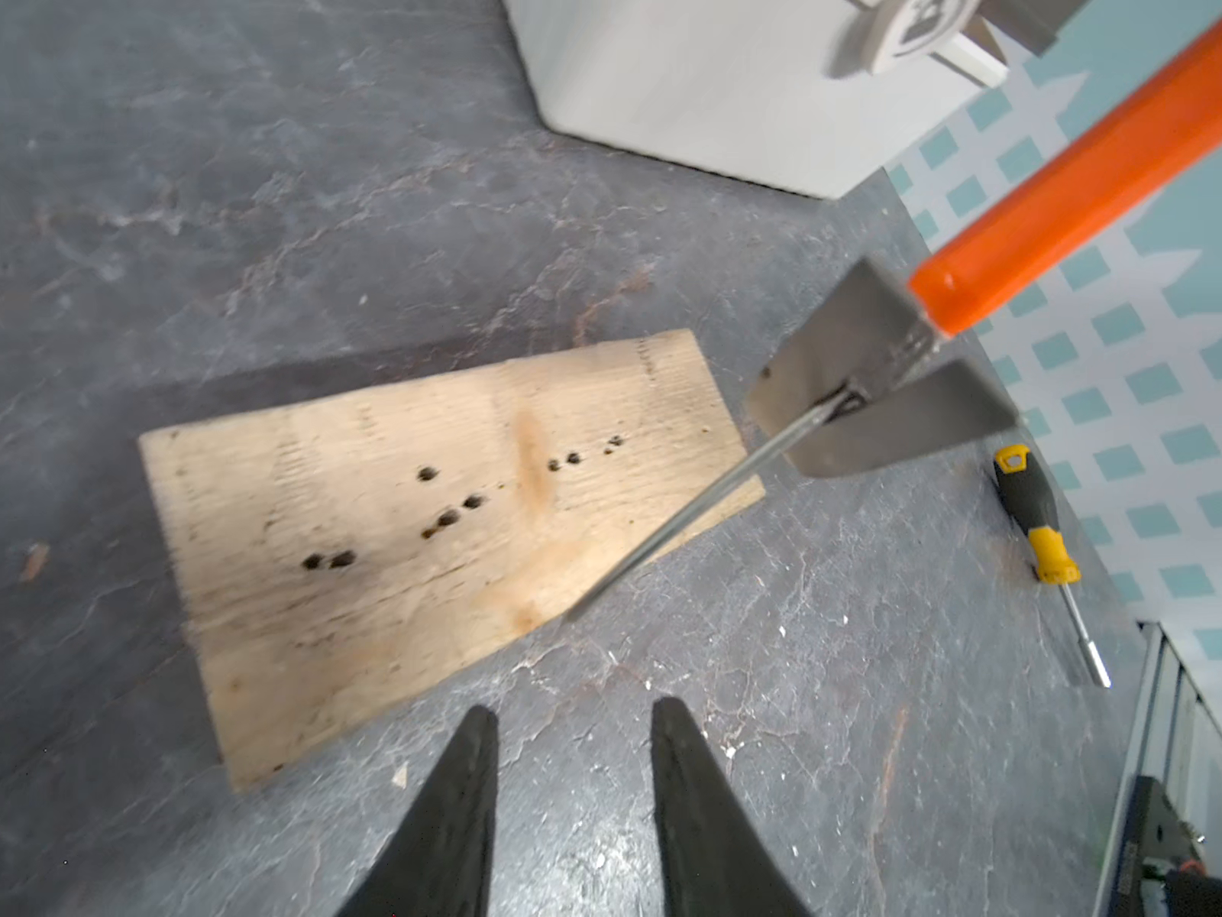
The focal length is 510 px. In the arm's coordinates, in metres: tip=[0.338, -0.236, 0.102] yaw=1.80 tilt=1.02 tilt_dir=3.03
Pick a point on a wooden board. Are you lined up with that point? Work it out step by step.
Wooden board: pixel (438, 525)
Where the gripper would land if lowered vertically: (440, 728)
Error right in the picture: about -0.018 m
Error up in the picture: about 0.049 m
Picture right, in the arm's axes = (cos(yaw), sin(yaw)) = (cos(1.80), sin(1.80)) = (-0.227, 0.974)
Picture up, in the arm's axes = (-sin(yaw), cos(yaw)) = (-0.974, -0.227)
Move = error right * picture right + error up * picture up = -0.018 * (-0.227, 0.974) + 0.049 * (-0.974, -0.227) = (-0.044, -0.029) m
New position = tip + move = (0.338, -0.236) + (-0.044, -0.029) = (0.294, -0.265) m
Distance to move = sqrt((-0.044)^2 + (-0.029)^2) = 0.053 m
Lined up (within 0.02 m)? 0.053 >= 0.02, so no
